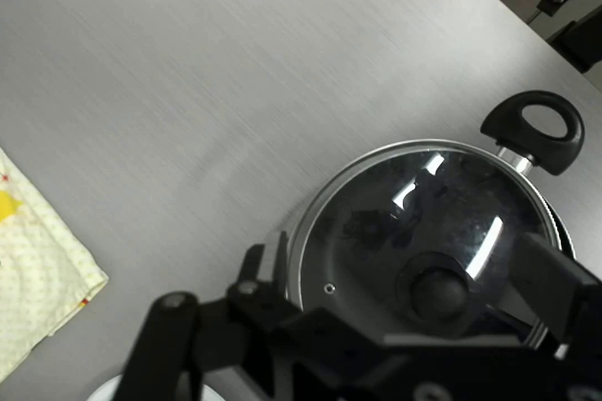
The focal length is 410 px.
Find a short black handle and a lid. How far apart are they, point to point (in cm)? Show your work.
Short black handle: pixel (554, 151), depth ≈ 35.3 cm
Lid: pixel (412, 223), depth ≈ 37.5 cm
Offset in the image plane ≈ 13.3 cm
Depth offset = 37.5 − 35.3 = 2.2 cm
Distance = √(offset in the image plane² + depth offset²) = √(13.3² + 2.2²) = 13.5 cm
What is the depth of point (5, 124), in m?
0.53
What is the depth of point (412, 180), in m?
0.37
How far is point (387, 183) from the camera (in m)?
0.37
